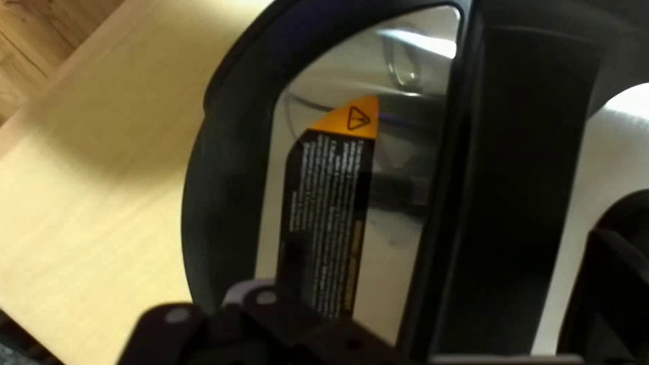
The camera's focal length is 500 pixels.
Q: What's the depth of the spot at (99, 237) in this frame? Use mm. Number only.
A: 525
Q: From the camera's point of view, which is nearer: the spot at (563, 151) or the spot at (90, 185)?
A: spot at (563, 151)
Q: What's the depth of the spot at (260, 140) in this frame? Use mm. Number only.
A: 205
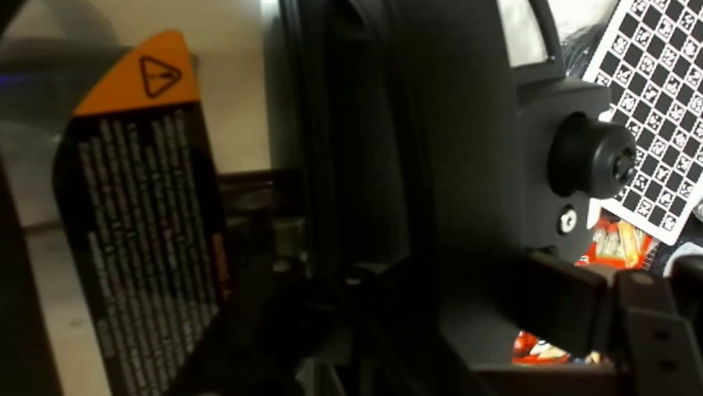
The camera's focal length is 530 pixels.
Q: What's the depth of the spot at (613, 14) in this frame? Use mm. Number only.
A: 491
Q: From the camera's point of view, which is nearer: the spot at (627, 84) or the spot at (696, 221)?
A: spot at (627, 84)
Q: What's the depth of the spot at (583, 15) in this frame? Use mm. Number only.
A: 499
